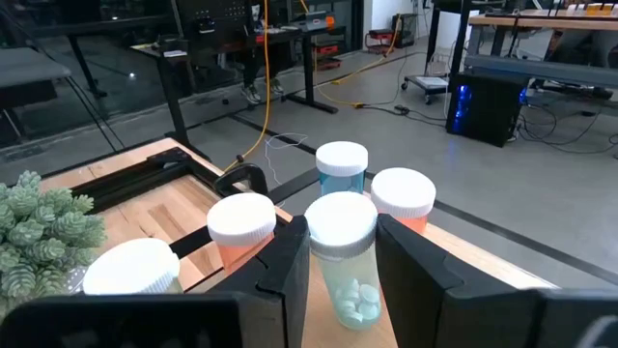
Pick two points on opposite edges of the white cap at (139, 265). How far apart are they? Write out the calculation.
Real size ≈ 2.8 cm
Opposite edges: (90, 267), (179, 265)
Size in pixels = √((179 - 90)² + (267 - 265)²) = 89 px
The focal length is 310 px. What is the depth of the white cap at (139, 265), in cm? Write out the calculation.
Depth = focal length · real size / size in pixels = 310 · 2.8 / 89 = 9.8 cm
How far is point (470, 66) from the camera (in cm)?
253.2
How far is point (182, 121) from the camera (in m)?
2.419
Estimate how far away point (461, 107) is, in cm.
244.2
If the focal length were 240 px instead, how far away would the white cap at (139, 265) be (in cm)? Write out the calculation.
Depth = focal length · real size / size in pixels = 240 · 2.8 / 89 = 7.6 cm
